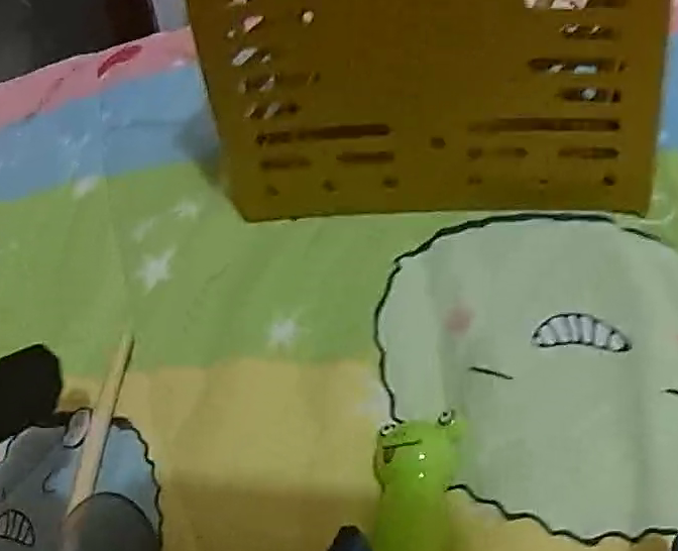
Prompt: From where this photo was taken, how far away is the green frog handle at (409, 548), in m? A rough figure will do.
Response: 0.12 m

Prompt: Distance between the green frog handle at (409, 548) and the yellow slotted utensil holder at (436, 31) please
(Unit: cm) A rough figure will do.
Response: 14 cm

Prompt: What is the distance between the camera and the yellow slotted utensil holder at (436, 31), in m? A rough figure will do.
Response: 0.18 m

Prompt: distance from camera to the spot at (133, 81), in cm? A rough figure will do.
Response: 39 cm

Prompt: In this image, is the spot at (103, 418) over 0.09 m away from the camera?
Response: Yes

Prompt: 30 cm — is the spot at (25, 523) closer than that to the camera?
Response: Yes

